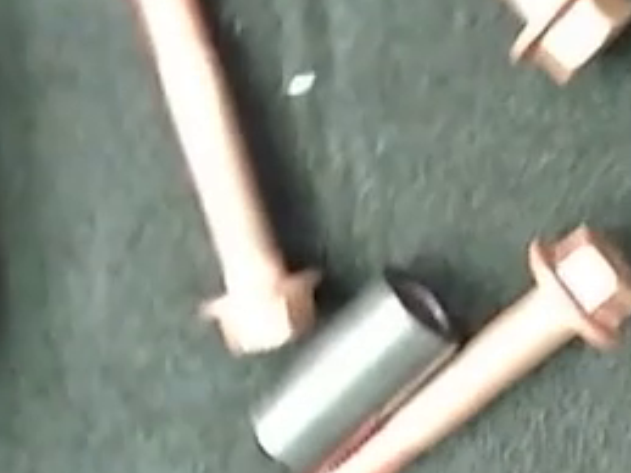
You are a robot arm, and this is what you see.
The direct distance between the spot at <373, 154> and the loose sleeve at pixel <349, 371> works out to 0.034 m.
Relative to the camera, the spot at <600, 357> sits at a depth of 0.174 m.
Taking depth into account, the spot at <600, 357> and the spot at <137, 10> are 0.088 m apart.
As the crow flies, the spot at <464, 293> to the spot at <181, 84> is 0.053 m.
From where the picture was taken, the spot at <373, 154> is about 0.172 m away.
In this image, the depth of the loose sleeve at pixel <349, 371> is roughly 0.166 m.
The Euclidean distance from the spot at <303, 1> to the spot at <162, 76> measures 0.025 m.
